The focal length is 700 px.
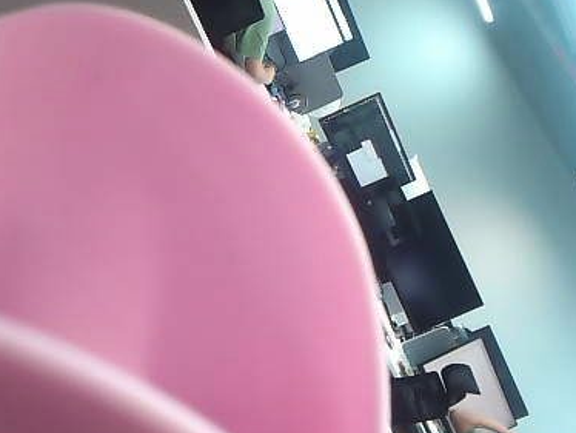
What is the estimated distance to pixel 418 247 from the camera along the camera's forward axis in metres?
3.687

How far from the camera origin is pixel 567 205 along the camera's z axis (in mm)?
4586

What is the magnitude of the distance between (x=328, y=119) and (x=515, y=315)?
186.6cm

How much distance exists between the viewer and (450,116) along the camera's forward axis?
187.69 inches

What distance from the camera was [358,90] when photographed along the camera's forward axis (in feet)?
16.019

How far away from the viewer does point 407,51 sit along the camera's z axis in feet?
16.020

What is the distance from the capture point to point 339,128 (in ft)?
12.135

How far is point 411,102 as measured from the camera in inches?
189.68

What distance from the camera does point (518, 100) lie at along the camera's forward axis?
4.738 metres

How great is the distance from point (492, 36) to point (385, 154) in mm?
1783

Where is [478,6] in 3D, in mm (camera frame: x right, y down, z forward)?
(1357, -1495, 4875)

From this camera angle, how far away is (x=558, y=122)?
468.4 centimetres

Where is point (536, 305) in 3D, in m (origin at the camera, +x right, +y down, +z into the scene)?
(1.602, 0.575, 4.487)

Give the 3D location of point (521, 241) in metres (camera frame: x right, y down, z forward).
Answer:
(1.539, 0.163, 4.572)
